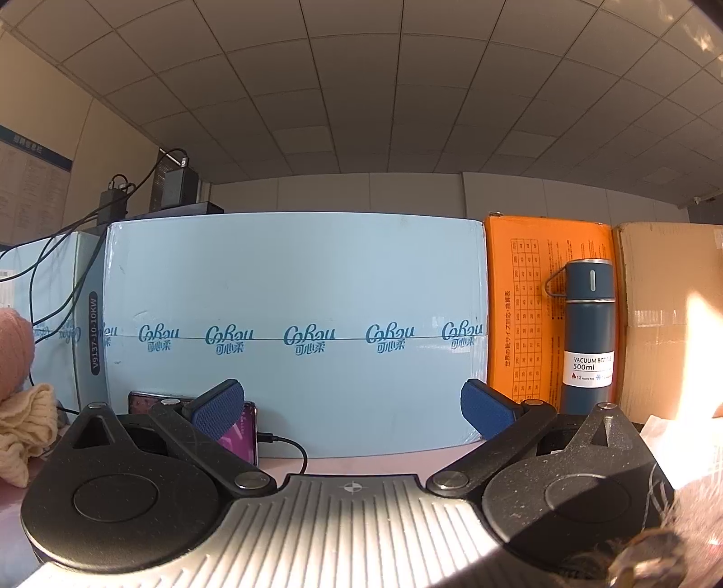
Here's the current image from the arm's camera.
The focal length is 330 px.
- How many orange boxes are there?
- One orange box
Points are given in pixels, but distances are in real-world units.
- Compute the norm of the vector from the spot at pixel (576,339) to the spot at pixel (278,163).
- 13 feet
- Using depth, how far is the vacuum bottle at (588,330) from the spot at pixel (428,154)?
- 12 feet
- What depth would a depth sensor at the camera report for the vacuum bottle at (588,330)?
- 1 foot
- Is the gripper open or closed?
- The gripper is open.
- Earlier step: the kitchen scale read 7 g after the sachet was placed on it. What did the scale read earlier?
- 7 g
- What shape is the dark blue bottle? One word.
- Cylindrical
